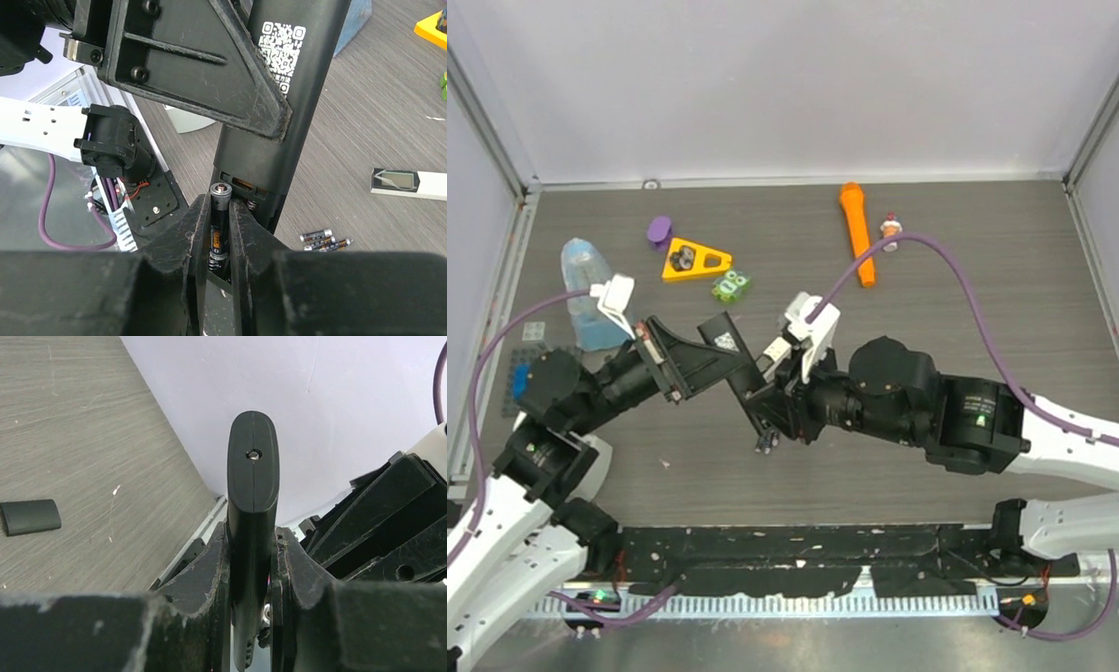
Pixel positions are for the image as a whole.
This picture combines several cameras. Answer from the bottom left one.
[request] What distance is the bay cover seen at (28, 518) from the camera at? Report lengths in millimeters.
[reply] Approximately 400 millimeters
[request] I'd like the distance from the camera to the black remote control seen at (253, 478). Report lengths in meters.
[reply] Approximately 0.095 meters
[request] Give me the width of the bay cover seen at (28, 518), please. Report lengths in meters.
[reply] Approximately 0.039 meters
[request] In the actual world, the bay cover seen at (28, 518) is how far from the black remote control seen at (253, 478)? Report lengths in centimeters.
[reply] Approximately 40.8 centimeters
